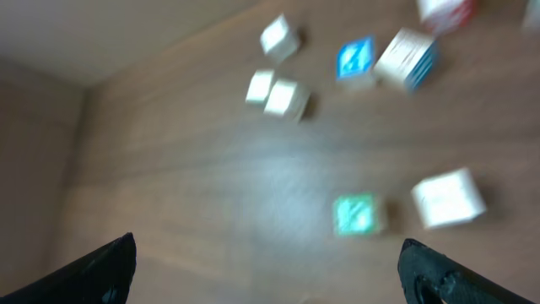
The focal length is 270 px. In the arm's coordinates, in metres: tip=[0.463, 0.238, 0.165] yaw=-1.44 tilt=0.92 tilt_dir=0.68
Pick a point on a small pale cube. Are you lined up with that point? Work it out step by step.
Small pale cube: pixel (403, 66)
Where the gripper would land if lowered straight down: (382, 246)
Error right in the picture ≈ 0.041 m
Error up in the picture ≈ 0.140 m
Picture right, in the arm's axes = (cos(yaw), sin(yaw)) = (cos(-1.44), sin(-1.44)) = (0.130, -0.991)
Picture up, in the arm's axes = (-sin(yaw), cos(yaw)) = (0.991, 0.130)
Move = error right × picture right + error up × picture up = 0.041 × (0.130, -0.991) + 0.140 × (0.991, 0.130) = (0.144, -0.022) m
Target = tip + move = (0.463, 0.238) + (0.144, -0.022) = (0.607, 0.216) m
Length of the move = √(0.144² + (-0.022)²) = 0.146 m
Lined up (within 0.02 m)? 0.146 ≥ 0.02, so no
